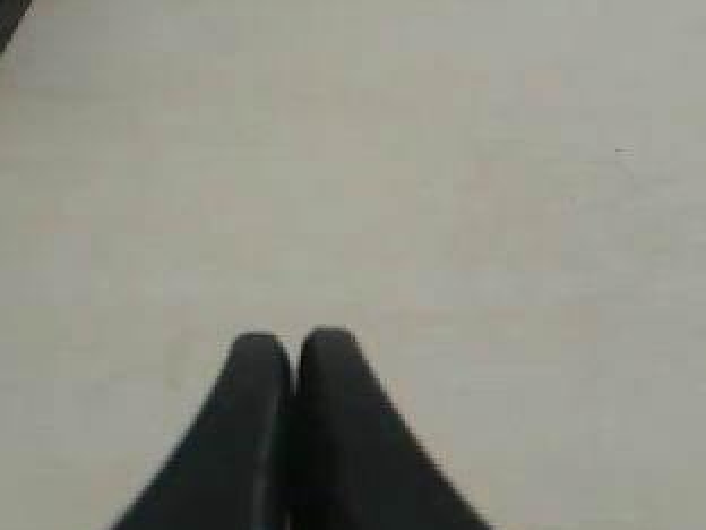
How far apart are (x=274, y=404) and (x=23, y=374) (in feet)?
0.890

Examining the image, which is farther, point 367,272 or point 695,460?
point 367,272

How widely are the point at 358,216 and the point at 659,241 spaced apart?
0.370ft

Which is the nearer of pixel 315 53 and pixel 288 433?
pixel 288 433

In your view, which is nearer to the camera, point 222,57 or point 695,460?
point 695,460

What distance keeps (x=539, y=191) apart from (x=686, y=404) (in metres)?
0.109

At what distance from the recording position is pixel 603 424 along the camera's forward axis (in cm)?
35.9

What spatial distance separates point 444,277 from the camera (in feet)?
1.320

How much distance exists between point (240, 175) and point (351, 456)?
1.151 feet

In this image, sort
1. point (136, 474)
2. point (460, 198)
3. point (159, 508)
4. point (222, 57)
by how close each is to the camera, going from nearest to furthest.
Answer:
point (159, 508)
point (136, 474)
point (460, 198)
point (222, 57)

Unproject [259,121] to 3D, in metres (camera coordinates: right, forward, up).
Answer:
(-0.039, 0.465, 0.060)

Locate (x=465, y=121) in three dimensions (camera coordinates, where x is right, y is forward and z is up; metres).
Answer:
(0.048, 0.477, 0.061)

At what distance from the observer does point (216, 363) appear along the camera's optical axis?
1.193 ft

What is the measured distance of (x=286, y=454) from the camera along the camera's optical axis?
0.310 feet

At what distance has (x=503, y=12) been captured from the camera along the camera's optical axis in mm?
550

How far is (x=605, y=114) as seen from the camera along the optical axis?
488 millimetres

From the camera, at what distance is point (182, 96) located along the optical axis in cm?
47.5

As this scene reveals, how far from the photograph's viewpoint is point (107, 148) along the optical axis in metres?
0.442

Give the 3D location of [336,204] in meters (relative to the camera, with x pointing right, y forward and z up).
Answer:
(-0.006, 0.427, 0.023)

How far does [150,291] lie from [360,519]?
310mm

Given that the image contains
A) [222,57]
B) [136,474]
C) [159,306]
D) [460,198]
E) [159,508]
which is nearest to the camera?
[159,508]

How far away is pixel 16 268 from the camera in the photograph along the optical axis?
15.27 inches

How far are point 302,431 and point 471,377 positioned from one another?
0.275 m
